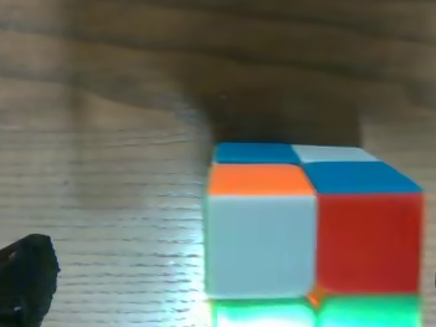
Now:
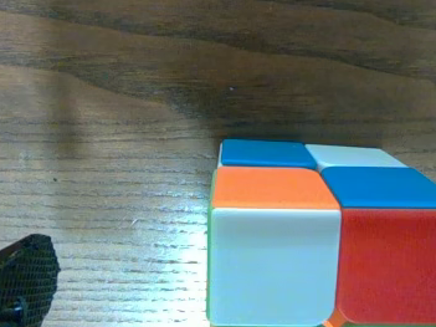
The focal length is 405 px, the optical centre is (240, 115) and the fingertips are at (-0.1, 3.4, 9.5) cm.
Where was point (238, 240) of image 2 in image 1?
[230, 225]
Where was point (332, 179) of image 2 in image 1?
[311, 172]
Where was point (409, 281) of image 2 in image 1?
[376, 255]
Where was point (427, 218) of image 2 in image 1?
[390, 200]
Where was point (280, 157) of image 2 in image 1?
[267, 155]
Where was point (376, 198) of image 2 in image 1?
[348, 185]
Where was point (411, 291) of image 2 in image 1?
[378, 263]
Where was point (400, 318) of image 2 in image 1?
[371, 288]
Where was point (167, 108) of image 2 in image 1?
[168, 115]
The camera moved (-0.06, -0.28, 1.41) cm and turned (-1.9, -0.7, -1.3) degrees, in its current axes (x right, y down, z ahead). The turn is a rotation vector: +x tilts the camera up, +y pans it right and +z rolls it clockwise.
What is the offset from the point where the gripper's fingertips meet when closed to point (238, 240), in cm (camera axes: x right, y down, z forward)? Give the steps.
In image 1: (230, 225)
Lens distortion: small
With the camera's turn undone = (230, 225) rotated by (1.9, 0.7, 1.3) degrees = (233, 210)
Parallax in y = 210 − 240 = -30 px
Pixels from centre = 210 − 115 = 95 px
Depth = (focal length × move down − pixels from centre × move ahead) / parallax = (405 × (-0.28) − 95 × 1.41) / (-30) = (-113.4 − 133.95) / (-30) = -247.35 / (-30) = 8.2 cm
Right of the camera = (x − centre x) × depth / focal length = (238 − 240) × 8.2 / 405 = 0.0 cm
Down from the camera = (y − centre y) × depth / focal length = (240 − 115) × 8.2 / 405 = 2.5 cm
Offset = (right, down, depth) − fingertips = (0.0, 2.5, 8.2) − (-0.1, 3.4, 9.5) = (0.1, -0.9, -1.3) cm
Is that point where the fingertips would close? maybe
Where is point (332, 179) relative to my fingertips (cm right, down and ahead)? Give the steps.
In image 1: (311, 172)
Lens distortion: small
With the camera's turn undone = (311, 172) rotated by (1.9, 0.7, 1.3) degrees = (315, 160)
Parallax in y = 160 − 179 = -19 px
Pixels from centre = 160 − 115 = 45 px
Depth = (focal length × move down − pixels from centre × move ahead) / parallax = (405 × (-0.28) − 45 × 1.41) / (-19) = (-113.4 − 63.45) / (-19) = -176.85 / (-19) = 9.3 cm
Right of the camera = (x − centre x) × depth / focal length = (332 − 240) × 9.3 / 405 = 2.1 cm
Down from the camera = (y − centre y) × depth / focal length = (179 − 115) × 9.3 / 405 = 1.5 cm
Offset = (right, down, depth) − fingertips = (2.1, 1.5, 9.3) − (-0.1, 3.4, 9.5) = (2.2, -1.9, -0.2) cm
Is that point where the fingertips would close? no
